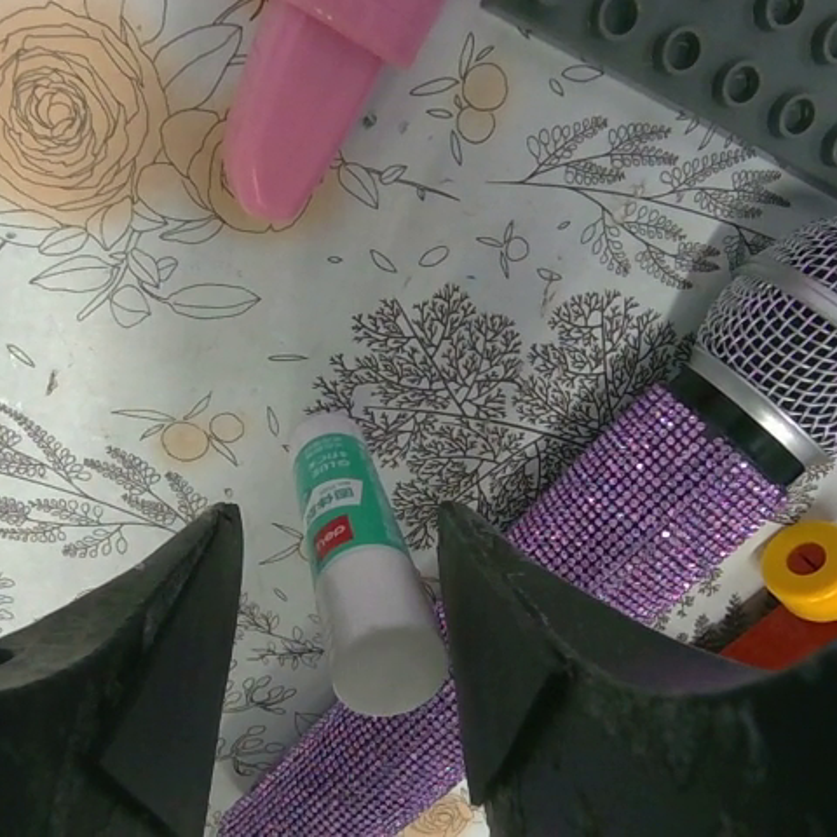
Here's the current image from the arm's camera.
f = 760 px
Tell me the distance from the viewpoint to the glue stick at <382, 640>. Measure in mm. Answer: 120 millimeters
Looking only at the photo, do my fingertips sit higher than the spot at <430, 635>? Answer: yes
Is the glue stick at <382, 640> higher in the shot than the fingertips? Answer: no
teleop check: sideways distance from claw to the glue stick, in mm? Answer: 7 millimeters right
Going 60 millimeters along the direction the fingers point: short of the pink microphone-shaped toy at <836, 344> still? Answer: no
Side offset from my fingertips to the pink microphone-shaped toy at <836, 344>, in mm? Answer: 101 millimeters right
